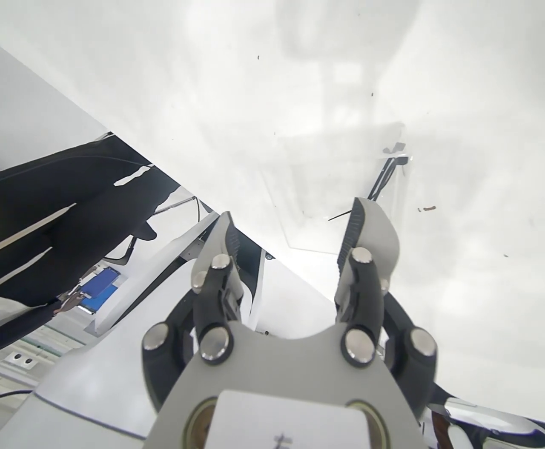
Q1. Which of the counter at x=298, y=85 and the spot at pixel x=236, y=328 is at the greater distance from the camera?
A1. The counter at x=298, y=85 is further away.

